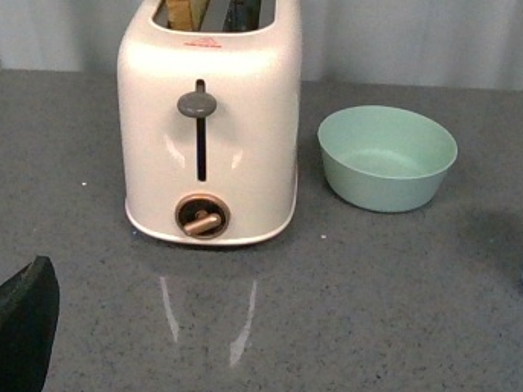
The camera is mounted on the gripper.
Q: lateral offset of the toaster from the end effector's fingertips. I need it in cm.
Answer:
left: 2.8
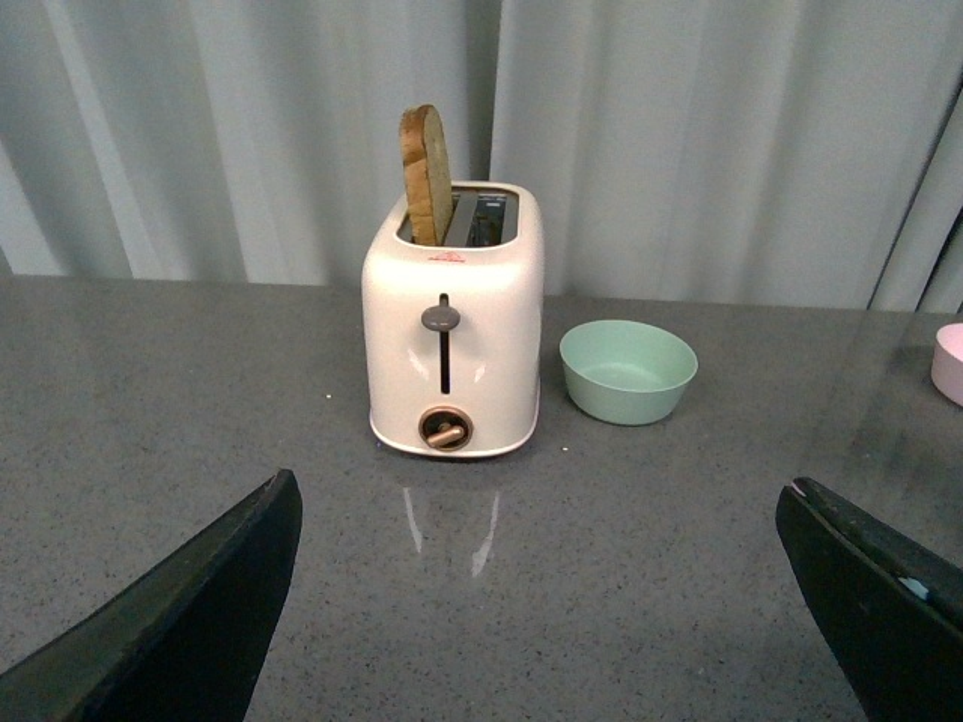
Q: lateral offset of the toaster from the end effector's fingertips. I need it in cm.
Answer:
left: 2.5
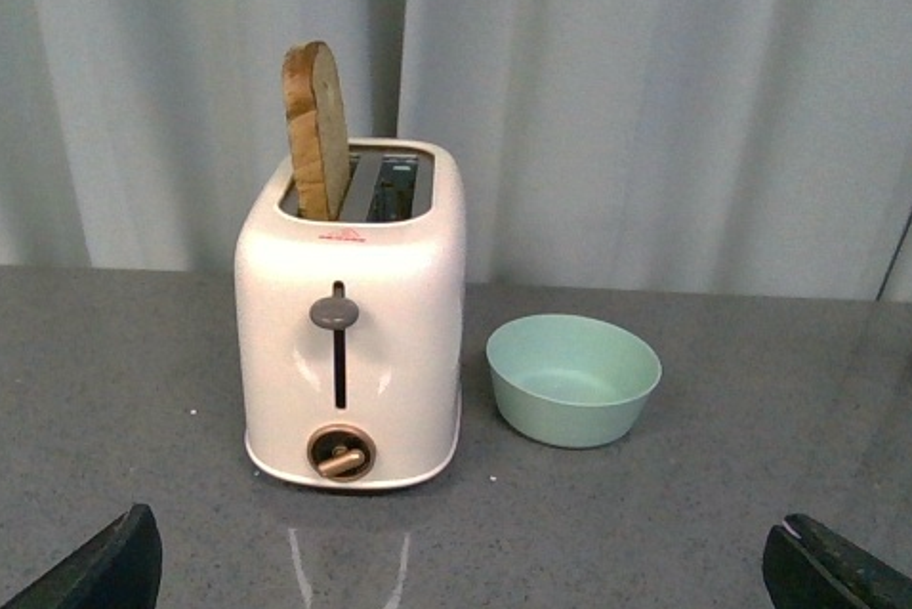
Q: lateral offset of the toaster from the end effector's fingertips. I need it in cm.
Answer:
left: 2.8
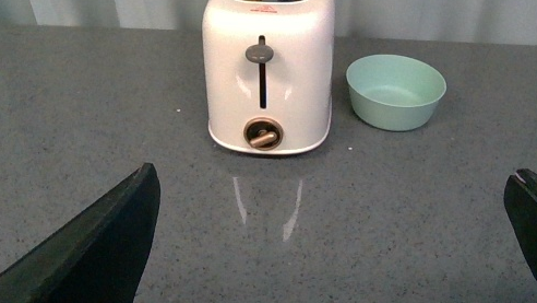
Q: lateral offset of the toaster from the end effector's fingertips. I need it in cm.
Answer:
left: 2.8
